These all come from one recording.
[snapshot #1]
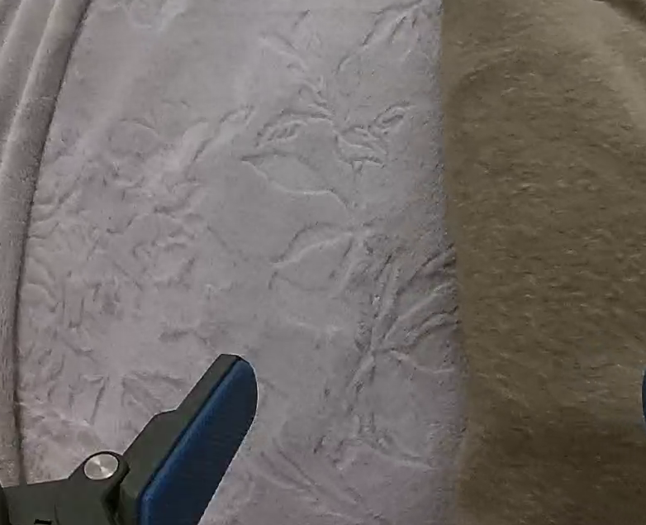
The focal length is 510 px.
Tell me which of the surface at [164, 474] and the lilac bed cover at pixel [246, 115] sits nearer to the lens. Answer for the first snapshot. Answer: the surface at [164, 474]
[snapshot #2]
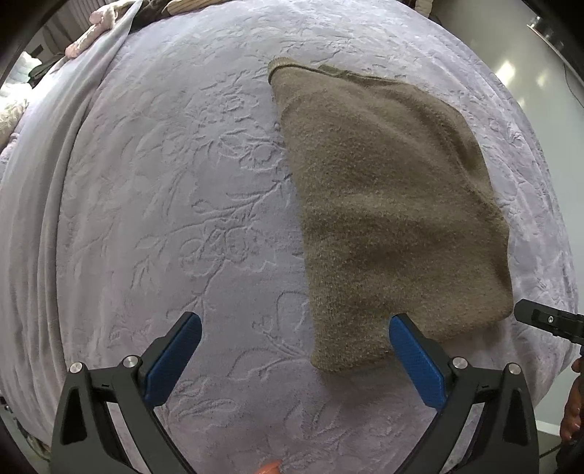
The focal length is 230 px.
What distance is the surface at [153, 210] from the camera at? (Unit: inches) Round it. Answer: 7 inches
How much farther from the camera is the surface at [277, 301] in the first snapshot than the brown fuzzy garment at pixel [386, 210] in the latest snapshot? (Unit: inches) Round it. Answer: 2 inches
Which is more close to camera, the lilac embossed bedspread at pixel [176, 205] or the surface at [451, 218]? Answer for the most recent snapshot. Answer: the surface at [451, 218]
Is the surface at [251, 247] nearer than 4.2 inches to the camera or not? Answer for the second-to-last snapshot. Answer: no
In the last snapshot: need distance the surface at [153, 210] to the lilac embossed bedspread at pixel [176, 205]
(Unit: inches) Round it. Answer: 1 inch
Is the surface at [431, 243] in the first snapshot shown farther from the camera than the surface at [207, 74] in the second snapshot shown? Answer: no
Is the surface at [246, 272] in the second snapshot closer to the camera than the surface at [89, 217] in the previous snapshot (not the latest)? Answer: yes
